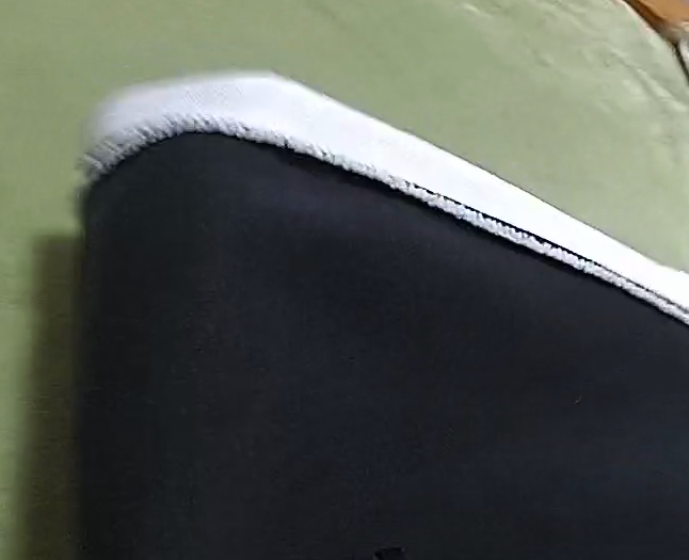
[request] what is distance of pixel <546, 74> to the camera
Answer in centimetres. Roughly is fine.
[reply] 55 centimetres
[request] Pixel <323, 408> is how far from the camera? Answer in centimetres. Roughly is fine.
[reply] 13 centimetres
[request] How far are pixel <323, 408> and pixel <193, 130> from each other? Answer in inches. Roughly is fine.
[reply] 3 inches
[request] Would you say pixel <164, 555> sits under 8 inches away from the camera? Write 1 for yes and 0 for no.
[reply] 1
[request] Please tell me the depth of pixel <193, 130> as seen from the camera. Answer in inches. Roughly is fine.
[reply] 6 inches
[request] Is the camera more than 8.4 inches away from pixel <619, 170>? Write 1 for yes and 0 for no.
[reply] 1
